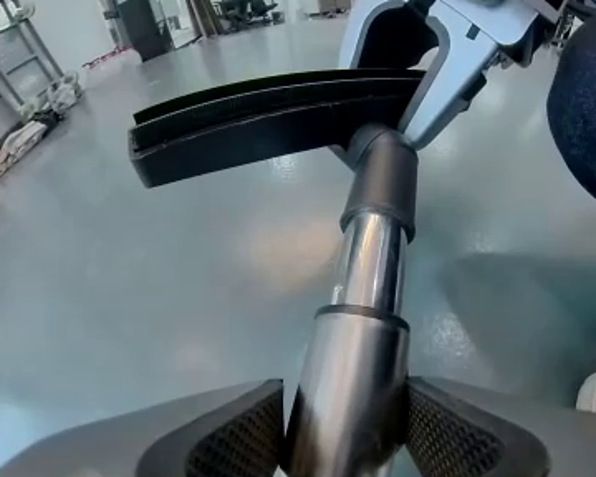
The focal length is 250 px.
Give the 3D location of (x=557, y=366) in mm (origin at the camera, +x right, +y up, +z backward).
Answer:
(193, -95, -114)

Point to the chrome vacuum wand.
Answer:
(368, 269)

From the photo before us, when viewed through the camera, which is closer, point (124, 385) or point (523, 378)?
point (523, 378)

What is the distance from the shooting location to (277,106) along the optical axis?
5.53 inches

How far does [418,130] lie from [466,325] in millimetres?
146

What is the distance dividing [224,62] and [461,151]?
3.101 ft

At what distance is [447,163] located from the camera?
0.268 m

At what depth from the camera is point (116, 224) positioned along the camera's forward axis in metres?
0.300

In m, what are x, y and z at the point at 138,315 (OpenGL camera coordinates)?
(-0.145, -0.066, -0.206)

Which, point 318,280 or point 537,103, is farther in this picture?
point 537,103

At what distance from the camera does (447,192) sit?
0.237 metres

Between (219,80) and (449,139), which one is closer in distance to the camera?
(449,139)

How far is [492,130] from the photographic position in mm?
306

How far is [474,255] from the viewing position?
0.609 ft

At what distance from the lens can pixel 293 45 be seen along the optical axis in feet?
2.851

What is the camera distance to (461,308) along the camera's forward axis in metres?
0.162

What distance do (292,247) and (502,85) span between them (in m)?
0.625

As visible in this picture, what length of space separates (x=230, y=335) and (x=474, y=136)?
397mm
